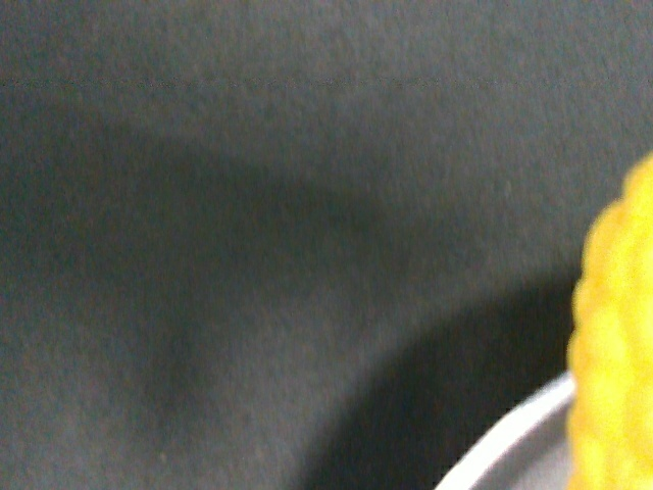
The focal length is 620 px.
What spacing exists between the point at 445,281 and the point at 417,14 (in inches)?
2.90

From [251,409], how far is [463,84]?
4.24 inches

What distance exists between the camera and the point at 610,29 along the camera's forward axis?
0.170 metres

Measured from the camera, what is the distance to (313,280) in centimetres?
17.3

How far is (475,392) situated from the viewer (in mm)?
172

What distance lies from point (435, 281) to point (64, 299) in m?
0.104

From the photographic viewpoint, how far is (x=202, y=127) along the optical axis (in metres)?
0.174

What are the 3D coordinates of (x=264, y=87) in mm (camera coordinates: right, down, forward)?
(-18, -44, 173)

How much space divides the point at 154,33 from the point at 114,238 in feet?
0.191

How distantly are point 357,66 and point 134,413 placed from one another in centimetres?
11.5

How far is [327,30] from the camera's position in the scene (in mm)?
172

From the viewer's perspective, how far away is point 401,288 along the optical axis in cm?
17.2

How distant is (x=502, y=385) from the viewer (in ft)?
0.564

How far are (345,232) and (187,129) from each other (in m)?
0.053

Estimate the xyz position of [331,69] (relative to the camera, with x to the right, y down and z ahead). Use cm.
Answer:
(0.1, -4.9, 17.2)

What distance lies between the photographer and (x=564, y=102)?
17.0cm

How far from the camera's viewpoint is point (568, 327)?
6.73 inches

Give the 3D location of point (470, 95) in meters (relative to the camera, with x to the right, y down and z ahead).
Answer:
(0.039, -0.041, 0.171)
